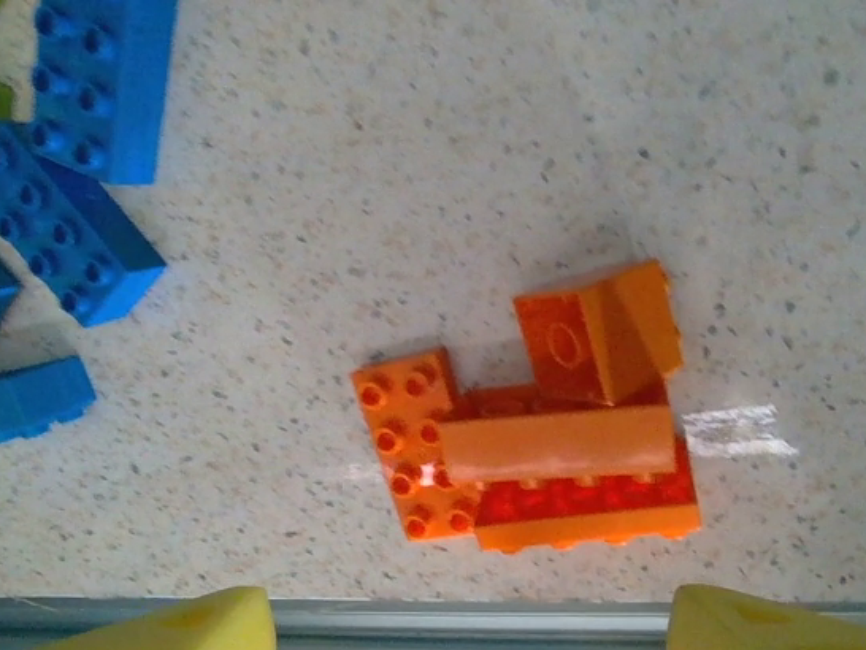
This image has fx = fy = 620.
### From the camera, which is not to the right of the other, the blue lego at [75, 238] or the bright orange plastic brick at [406, 395]?
the blue lego

### If the arm was aimed at the bright orange plastic brick at [406, 395] but stopped at the orange lego at [601, 336], on which side of its target did it miss, left or right?
right

### If this photo is mirrored horizontally, which side of the blue lego at [75, 238] will the orange lego at [601, 336] be on, right or left?
left

### Printing this photo line by line beginning at the top, would the orange lego at [601, 336] start printing earlier than the blue lego at [75, 238]?
no

